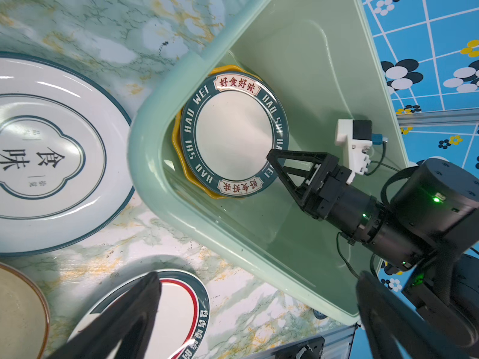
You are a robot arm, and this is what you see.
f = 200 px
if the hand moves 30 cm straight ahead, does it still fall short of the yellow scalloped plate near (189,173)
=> No
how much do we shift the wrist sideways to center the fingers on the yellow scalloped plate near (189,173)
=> Left: 3.8 in
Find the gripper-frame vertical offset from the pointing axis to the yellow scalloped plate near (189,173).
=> Down: 2.0 in
